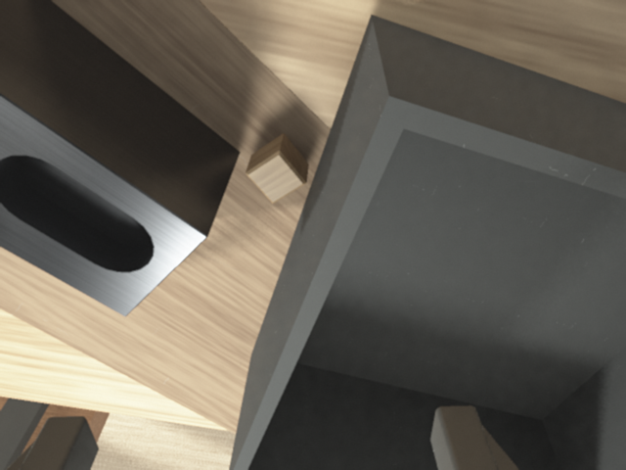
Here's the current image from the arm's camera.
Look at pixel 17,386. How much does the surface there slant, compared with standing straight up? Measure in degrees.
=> 90 deg.
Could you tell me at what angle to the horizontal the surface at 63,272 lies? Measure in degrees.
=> 0 deg.
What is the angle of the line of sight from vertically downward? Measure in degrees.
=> 37 deg.
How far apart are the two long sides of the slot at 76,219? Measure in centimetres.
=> 3 centimeters.
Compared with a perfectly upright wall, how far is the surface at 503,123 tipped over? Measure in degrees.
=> 0 deg.
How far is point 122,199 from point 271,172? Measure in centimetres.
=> 6 centimeters.
